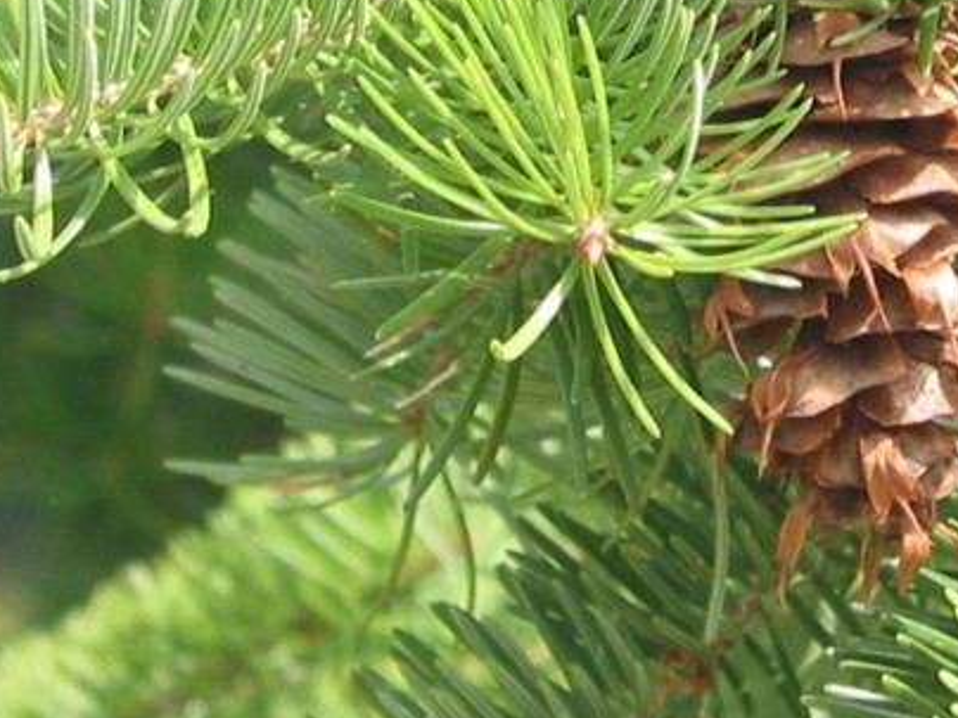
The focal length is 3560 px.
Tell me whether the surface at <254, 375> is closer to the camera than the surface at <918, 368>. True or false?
false
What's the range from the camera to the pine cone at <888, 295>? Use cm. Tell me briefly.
The pine cone at <888, 295> sits about 42.8 centimeters away.
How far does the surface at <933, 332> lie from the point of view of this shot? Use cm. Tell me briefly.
42.9 centimeters, roughly.
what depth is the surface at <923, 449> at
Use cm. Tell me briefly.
That's 42.9 centimeters.
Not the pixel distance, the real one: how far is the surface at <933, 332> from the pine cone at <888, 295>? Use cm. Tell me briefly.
I get 0.7 centimeters.
